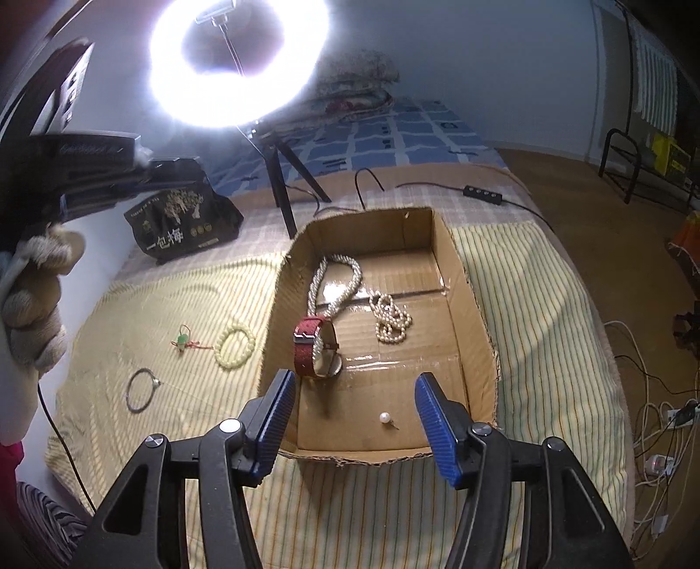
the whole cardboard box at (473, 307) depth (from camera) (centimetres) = 20.9
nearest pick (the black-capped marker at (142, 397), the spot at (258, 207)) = black-capped marker not visible
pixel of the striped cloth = (547, 328)
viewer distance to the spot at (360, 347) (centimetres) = 26.7
